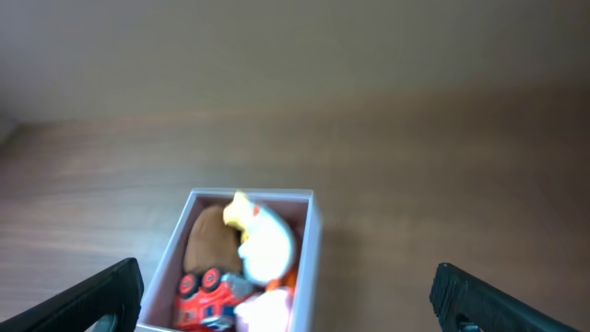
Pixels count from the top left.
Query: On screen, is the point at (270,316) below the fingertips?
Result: Yes.
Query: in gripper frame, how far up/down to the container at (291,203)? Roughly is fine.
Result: The gripper should go 16 cm down.
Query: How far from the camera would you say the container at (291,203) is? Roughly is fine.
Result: Its depth is about 43 cm.
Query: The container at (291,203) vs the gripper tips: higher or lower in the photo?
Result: In the photo, the container at (291,203) appears higher than the gripper tips.
